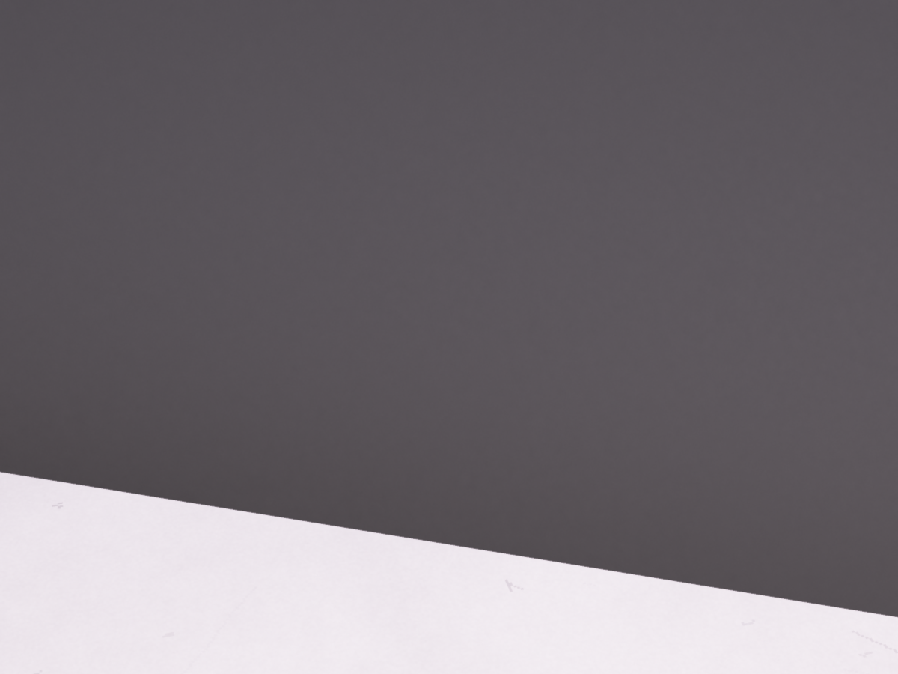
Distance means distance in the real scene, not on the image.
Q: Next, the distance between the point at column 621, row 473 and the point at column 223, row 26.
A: about 9.3 centimetres
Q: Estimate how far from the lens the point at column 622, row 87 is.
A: about 21.7 centimetres
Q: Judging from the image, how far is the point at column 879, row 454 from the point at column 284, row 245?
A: about 9.7 centimetres
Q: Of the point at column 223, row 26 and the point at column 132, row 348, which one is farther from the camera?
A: the point at column 132, row 348
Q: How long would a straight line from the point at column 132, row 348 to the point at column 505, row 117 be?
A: about 8.1 centimetres
